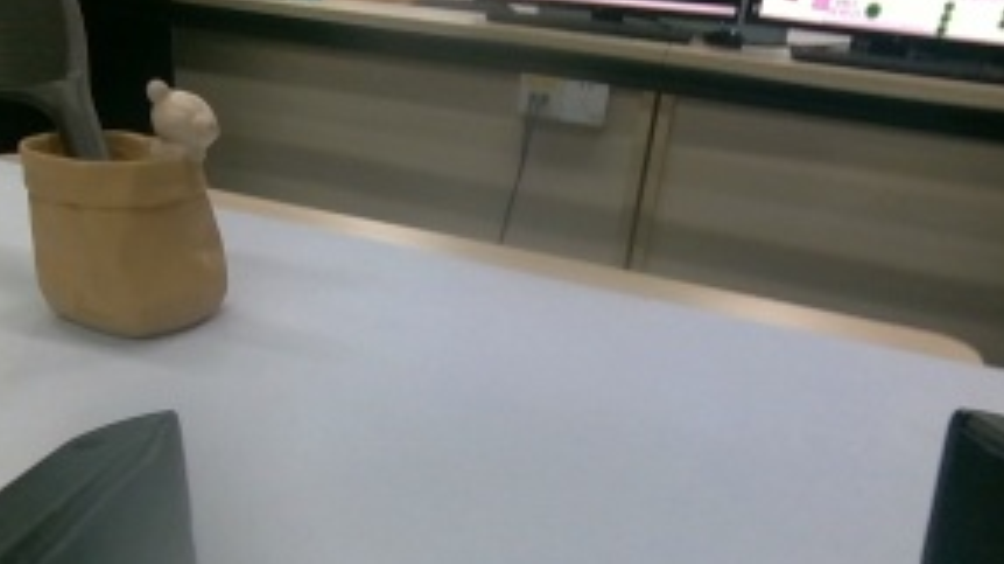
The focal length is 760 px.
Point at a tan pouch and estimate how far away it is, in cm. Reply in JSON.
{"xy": [127, 236], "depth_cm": 32.1}
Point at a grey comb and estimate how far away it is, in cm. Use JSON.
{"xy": [8, 8], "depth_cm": 34.7}
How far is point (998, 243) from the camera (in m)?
1.312
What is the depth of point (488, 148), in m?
1.559
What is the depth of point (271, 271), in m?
0.428
